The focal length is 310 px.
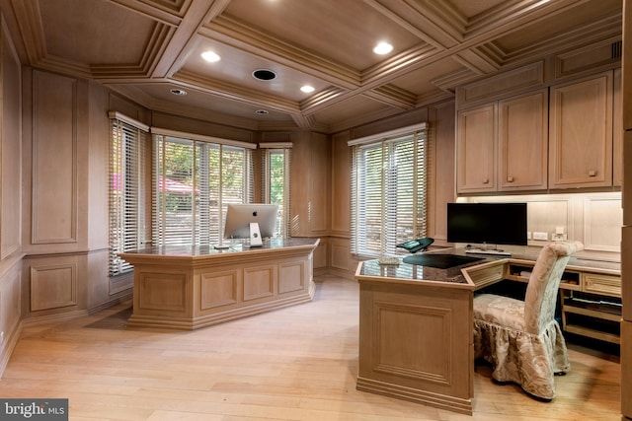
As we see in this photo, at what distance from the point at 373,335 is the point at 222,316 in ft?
6.76

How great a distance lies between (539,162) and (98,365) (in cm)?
449

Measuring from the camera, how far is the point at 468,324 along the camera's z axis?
2000mm

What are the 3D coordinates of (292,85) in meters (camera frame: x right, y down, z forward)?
(-0.31, -1.70, 4.22)

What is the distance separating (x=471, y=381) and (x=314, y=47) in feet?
10.7

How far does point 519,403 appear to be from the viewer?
2.13 m

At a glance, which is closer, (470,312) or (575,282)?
(470,312)

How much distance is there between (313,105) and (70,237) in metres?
3.60

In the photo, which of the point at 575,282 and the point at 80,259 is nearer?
the point at 575,282

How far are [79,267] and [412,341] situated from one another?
384cm

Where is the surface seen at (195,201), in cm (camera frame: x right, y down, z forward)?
(-202, -15, 522)

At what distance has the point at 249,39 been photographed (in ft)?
9.64

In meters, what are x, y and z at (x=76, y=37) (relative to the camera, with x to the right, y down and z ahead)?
(-2.35, -1.70, 3.06)

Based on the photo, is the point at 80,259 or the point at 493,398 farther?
the point at 80,259

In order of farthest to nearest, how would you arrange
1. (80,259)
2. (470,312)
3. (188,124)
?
(188,124) > (80,259) > (470,312)

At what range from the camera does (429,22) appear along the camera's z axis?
262cm

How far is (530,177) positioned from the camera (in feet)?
10.6

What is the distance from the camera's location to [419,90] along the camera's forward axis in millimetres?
4340

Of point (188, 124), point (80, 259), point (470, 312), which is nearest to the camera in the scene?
point (470, 312)

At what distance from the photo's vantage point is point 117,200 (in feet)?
13.7

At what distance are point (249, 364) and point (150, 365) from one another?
817 mm

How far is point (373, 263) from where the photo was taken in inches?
105

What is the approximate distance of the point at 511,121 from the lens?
336 cm
